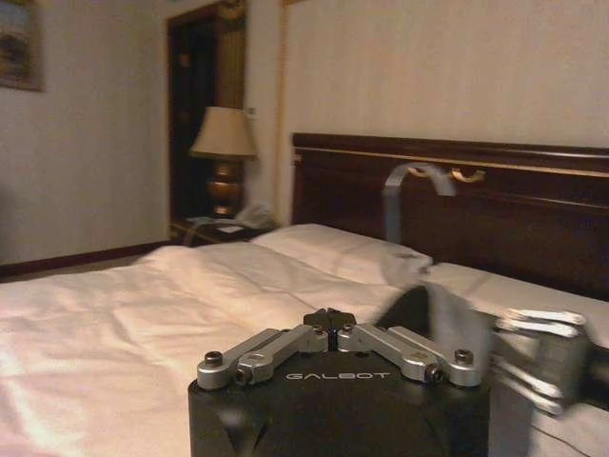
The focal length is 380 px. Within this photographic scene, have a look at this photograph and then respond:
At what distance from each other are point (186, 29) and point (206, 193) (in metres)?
1.443

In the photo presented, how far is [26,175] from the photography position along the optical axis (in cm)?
287.0

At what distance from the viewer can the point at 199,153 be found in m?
2.458

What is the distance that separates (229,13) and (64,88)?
4.755 feet

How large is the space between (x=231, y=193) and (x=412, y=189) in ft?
4.239

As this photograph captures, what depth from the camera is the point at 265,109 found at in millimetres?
2566

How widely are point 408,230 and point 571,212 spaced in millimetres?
692

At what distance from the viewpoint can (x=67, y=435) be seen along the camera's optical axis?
0.667 meters

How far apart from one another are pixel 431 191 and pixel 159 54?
290.4cm

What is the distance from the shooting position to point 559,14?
139.8 centimetres

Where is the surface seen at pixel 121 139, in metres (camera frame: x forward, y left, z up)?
(3.313, 1.645, 0.835)

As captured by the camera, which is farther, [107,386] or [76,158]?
[76,158]

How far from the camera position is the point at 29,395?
2.514ft

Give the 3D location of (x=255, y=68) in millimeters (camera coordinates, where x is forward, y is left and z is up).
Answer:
(2594, 353, 1148)

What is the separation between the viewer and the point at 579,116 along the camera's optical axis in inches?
54.82

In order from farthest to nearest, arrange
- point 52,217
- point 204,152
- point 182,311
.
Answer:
1. point 52,217
2. point 204,152
3. point 182,311

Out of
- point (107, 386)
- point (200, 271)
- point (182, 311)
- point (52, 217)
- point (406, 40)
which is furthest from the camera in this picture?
point (52, 217)

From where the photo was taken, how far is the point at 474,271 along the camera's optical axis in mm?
1538

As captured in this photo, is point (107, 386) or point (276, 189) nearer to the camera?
point (107, 386)

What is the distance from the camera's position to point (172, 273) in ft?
5.027

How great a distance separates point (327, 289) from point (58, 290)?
3.021 ft

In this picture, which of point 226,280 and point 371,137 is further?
point 371,137

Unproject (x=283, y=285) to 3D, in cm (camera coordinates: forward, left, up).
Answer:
(135.3, 8.4, -18.7)
